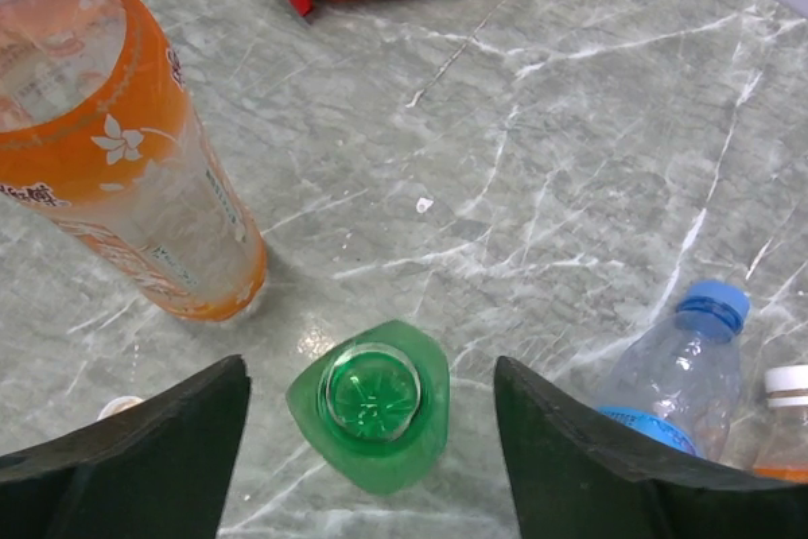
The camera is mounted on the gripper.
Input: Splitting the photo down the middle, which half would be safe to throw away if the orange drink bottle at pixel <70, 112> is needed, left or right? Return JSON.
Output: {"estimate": "right"}
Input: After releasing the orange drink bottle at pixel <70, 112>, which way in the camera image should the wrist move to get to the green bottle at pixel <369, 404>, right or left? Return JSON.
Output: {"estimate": "right"}
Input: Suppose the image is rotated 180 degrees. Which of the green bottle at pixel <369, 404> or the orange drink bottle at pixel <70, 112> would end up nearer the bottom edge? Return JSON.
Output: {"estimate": "the orange drink bottle"}
